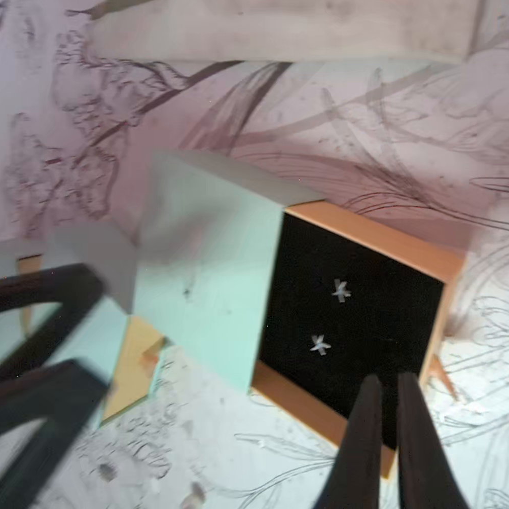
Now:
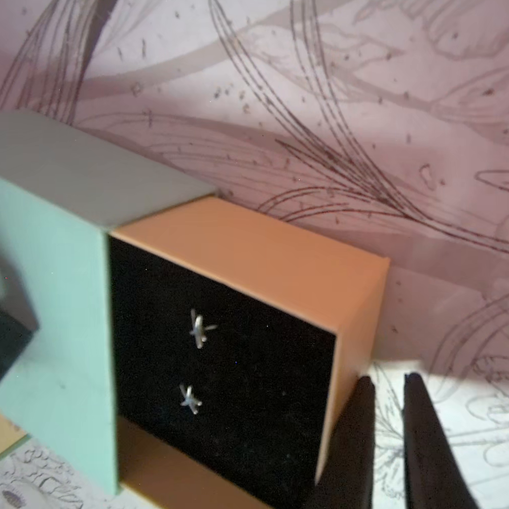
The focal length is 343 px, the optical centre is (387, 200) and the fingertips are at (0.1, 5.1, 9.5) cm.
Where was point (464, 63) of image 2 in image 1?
[460, 120]
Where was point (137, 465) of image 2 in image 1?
[266, 382]
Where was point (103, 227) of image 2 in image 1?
[282, 205]
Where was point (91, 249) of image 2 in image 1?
[272, 218]
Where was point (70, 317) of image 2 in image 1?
[245, 262]
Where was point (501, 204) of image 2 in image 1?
[484, 197]
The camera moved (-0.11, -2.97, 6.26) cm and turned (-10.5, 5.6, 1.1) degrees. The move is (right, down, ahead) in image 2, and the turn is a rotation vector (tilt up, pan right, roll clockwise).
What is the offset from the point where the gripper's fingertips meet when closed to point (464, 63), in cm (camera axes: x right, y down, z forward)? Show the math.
Match in image 1: (460, 120)
Lens distortion: small
Without the rotation = (460, 120) rotated by (10.5, -5.6, -1.1) degrees = (427, 51)
Parallax in x = 427 - 464 = -37 px
Pixels from centre = 427 - 387 = 40 px
Depth = (focal length · move right - pixels from centre · move ahead) / parallax = (343 · (-0.11) - 40 · 6.26) / (-37) = (-37.73 - 250.4) / (-37) = -288.13 / (-37) = 7.8 cm
Right of the camera ≈ 1.7 cm
Down from the camera ≈ -2.9 cm
Offset = (right, down, depth) - fingertips = (1.7, -2.9, 7.8) - (0.1, 5.1, 9.5) = (1.6, -8.0, -1.7) cm
Between the fingers? no
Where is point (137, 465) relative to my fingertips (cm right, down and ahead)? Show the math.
Match in image 1: (266, 382)
Lens distortion: small
Without the rotation = (266, 382) rotated by (10.5, -5.6, -1.1) degrees = (241, 315)
Parallax in y = 315 - 465 = -150 px
Pixels from centre = 315 - 200 = 115 px
Depth = (focal length · move down - pixels from centre · move ahead) / parallax = (343 · (-2.97) - 115 · 6.26) / (-150) = (-1018.71 - 719.9) / (-150) = -1738.61 / (-150) = 11.6 cm
Right of the camera ≈ -8.5 cm
Down from the camera ≈ 8.4 cm
Offset = (right, down, depth) - fingertips = (-8.5, 8.4, 11.6) - (0.1, 5.1, 9.5) = (-8.6, 3.3, 2.1) cm
Between the fingers? no
